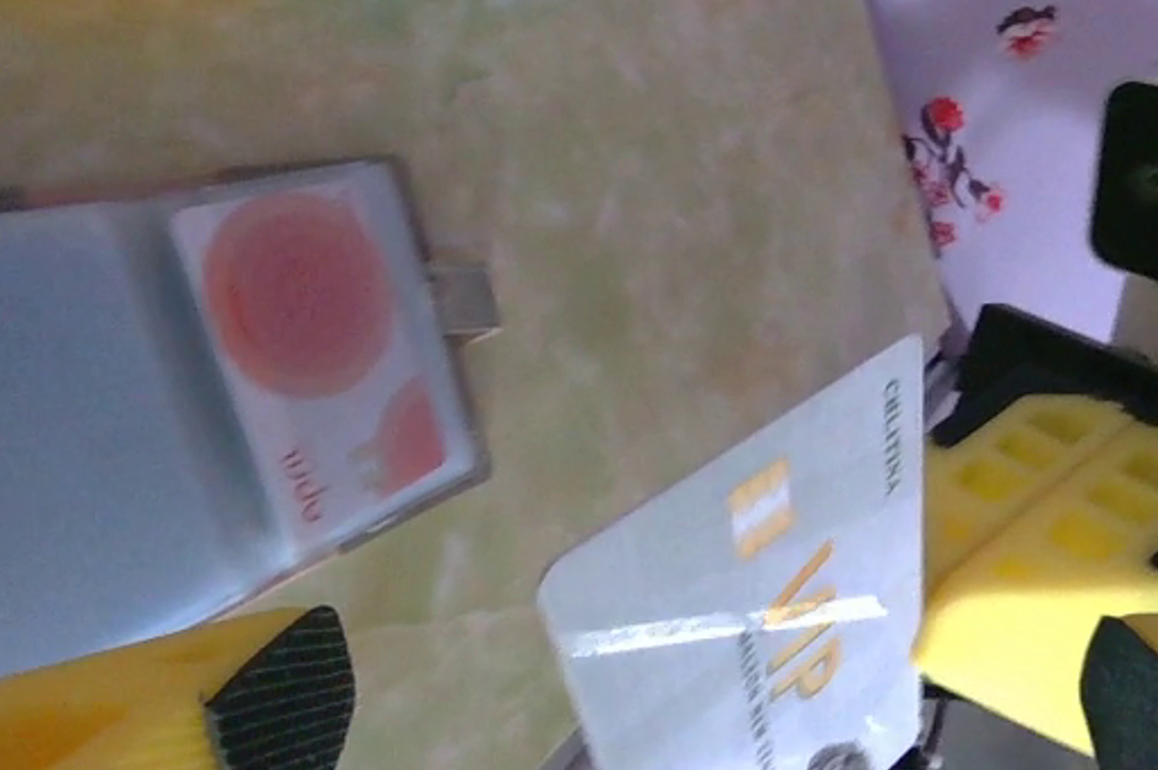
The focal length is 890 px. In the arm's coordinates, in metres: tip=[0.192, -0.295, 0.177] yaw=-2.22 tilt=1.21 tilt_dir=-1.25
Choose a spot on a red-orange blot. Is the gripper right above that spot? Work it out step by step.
Red-orange blot: pixel (320, 347)
Going straight down, the gripper lands at: (706, 599)
Offset right in the image: about 0.037 m (measured parallel to the ground, though from here the point appears left of the landing spot)
Offset up in the image: about 0.069 m
Image right, in the arm's axes = (cos(yaw), sin(yaw)) = (cos(-2.22), sin(-2.22)) = (-0.605, -0.797)
Image up, in the arm's axes = (-sin(yaw), cos(yaw)) = (0.797, -0.605)
Move = offset right * image right + offset up * image up = 0.037 * (-0.605, -0.797) + 0.069 * (0.797, -0.605) = (0.033, -0.071) m
New position = tip + move = (0.192, -0.295) + (0.033, -0.071) = (0.225, -0.366) m
Distance to move = sqrt(0.033^2 + (-0.071)^2) = 0.078 m
Lined up (within 0.02 m)? 0.078 >= 0.02, so no
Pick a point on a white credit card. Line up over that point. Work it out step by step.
White credit card: pixel (755, 628)
Going straight down, the gripper lands at: (706, 599)
Offset right in the image: about 0.013 m
Offset up in the image: about -0.002 m
Image right, in the arm's axes = (cos(yaw), sin(yaw)) = (cos(-2.22), sin(-2.22)) = (-0.605, -0.797)
Image up, in the arm's axes = (-sin(yaw), cos(yaw)) = (0.797, -0.605)
Move = offset right * image right + offset up * image up = 0.013 * (-0.605, -0.797) + (-0.002) * (0.797, -0.605) = (-0.009, -0.009) m
New position = tip + move = (0.192, -0.295) + (-0.009, -0.009) = (0.183, -0.304) m
Distance to move = sqrt((-0.009)^2 + (-0.009)^2) = 0.013 m
Already lined up (within 0.02 m)? 0.013 < 0.02, so yes
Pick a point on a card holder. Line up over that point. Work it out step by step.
Card holder: pixel (87, 435)
Going straight down, the gripper lands at: (706, 599)
Offset right in the image: about -0.010 m
Offset up in the image: about 0.036 m
Image right, in the arm's axes = (cos(yaw), sin(yaw)) = (cos(-2.22), sin(-2.22)) = (-0.605, -0.797)
Image up, in the arm's axes = (-sin(yaw), cos(yaw)) = (0.797, -0.605)
Move = offset right * image right + offset up * image up = -0.010 * (-0.605, -0.797) + 0.036 * (0.797, -0.605) = (0.035, -0.014) m
New position = tip + move = (0.192, -0.295) + (0.035, -0.014) = (0.227, -0.309) m
Distance to move = sqrt(0.035^2 + (-0.014)^2) = 0.038 m
Already lined up (within 0.02 m)? 0.038 >= 0.02, so no
